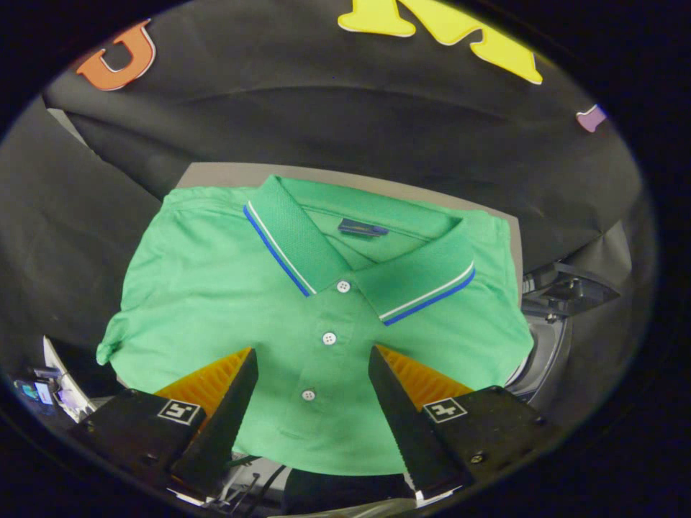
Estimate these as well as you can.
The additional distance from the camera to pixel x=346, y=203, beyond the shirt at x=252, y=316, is 0.8 inches.
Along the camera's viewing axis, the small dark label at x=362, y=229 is 5.8 inches out.
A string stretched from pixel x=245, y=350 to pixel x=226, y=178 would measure 7.5 inches.
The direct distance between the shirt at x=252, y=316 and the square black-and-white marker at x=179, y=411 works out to 3.5 inches.
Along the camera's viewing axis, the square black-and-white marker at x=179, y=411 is 1.8 inches out.
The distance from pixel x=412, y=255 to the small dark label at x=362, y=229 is 1.4 inches.
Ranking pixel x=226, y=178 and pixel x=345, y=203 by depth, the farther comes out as pixel x=226, y=178.
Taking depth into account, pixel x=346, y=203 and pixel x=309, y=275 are 2.4 inches apart.
